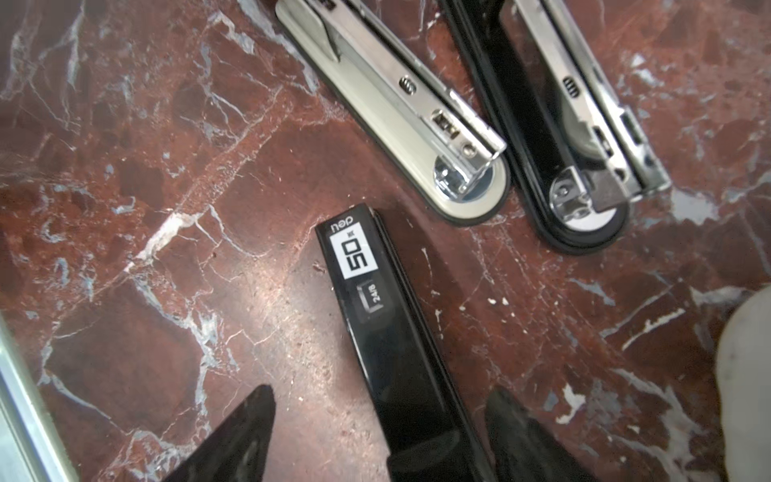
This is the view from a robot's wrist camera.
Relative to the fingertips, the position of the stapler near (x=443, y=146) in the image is higher.
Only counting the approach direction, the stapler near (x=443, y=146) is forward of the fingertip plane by 0.06 m.
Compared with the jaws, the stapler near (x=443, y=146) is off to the right.
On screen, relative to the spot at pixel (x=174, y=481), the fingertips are higher.
